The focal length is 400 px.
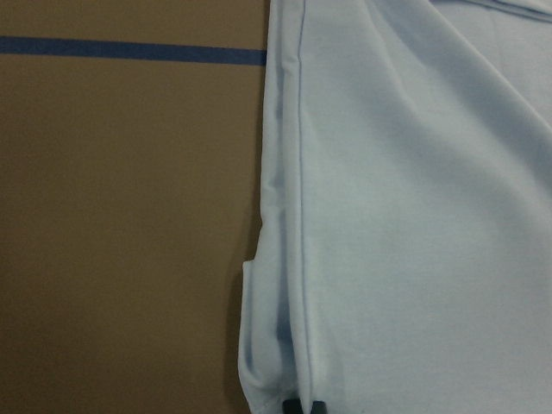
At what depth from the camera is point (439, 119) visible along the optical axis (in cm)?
22.2

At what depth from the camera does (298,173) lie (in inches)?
7.68

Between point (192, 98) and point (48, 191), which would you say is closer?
point (48, 191)

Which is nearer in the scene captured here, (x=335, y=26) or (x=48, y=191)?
(x=48, y=191)

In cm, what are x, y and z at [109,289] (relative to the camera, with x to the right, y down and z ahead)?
(-7.0, 3.4, 16.9)

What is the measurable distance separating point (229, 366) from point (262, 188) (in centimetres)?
8.1

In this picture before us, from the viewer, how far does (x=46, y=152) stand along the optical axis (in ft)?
0.60

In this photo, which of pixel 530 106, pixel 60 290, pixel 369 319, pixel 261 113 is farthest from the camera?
pixel 530 106

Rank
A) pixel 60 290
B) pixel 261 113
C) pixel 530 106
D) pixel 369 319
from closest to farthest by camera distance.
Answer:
pixel 60 290 < pixel 369 319 < pixel 261 113 < pixel 530 106

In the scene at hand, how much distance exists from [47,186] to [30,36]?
0.08m

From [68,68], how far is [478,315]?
0.23 m

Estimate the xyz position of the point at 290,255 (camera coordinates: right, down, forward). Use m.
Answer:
(0.006, 0.021, 0.181)

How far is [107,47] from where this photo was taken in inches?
8.04

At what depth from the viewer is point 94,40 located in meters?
0.20

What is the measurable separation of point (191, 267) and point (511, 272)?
160 mm

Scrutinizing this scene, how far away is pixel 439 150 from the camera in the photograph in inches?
8.45

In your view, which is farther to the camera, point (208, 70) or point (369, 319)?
point (208, 70)

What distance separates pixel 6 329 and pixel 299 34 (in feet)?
0.65

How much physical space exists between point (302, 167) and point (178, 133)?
6.3cm

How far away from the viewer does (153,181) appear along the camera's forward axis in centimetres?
18.7

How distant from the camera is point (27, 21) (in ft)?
0.66

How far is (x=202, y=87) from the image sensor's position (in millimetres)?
206

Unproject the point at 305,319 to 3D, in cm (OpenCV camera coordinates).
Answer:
(1.3, 4.8, 17.5)
